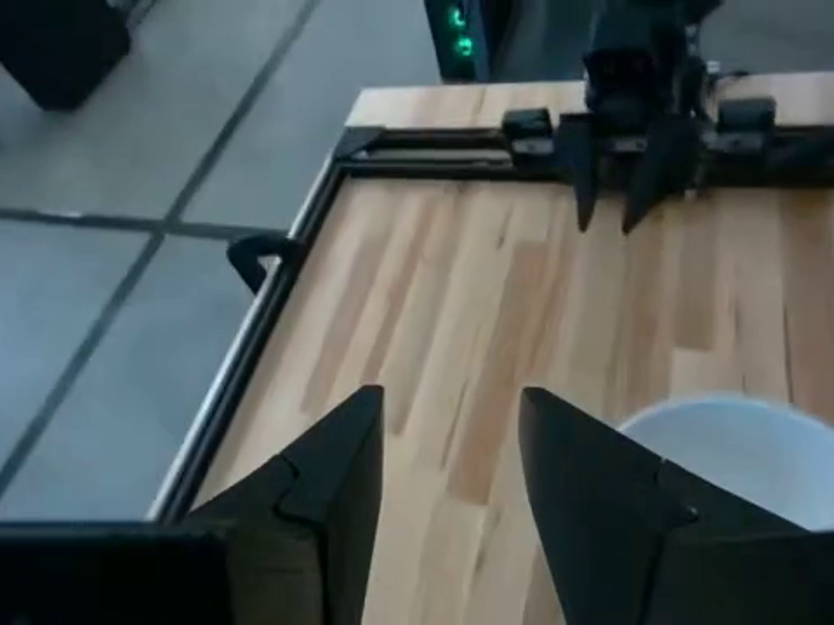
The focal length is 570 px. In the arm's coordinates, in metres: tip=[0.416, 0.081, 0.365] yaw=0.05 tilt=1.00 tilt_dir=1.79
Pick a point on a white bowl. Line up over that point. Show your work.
White bowl: at (744, 441)
Spot straight below the gripper: below the image
Gap right in the image ≈ 0.119 m
Gap up in the image ≈ 0.078 m
Image right, in the arm's axes = (cos(yaw), sin(yaw)) = (cos(0.05), sin(0.05)) = (0.999, 0.050)
Image up, in the arm's axes = (-sin(yaw), cos(yaw)) = (-0.050, 0.999)
Move = gap right × image right + gap up × image up = 0.119 × (0.999, 0.050) + 0.078 × (-0.050, 0.999) = (0.115, 0.084) m
Target = tip + move = (0.416, 0.081) + (0.115, 0.084) = (0.531, 0.165) m
Length of the move = √(0.115² + 0.084²) = 0.142 m
Lined up to begin with (within 0.02 m)? 0.142 ≥ 0.02, so no
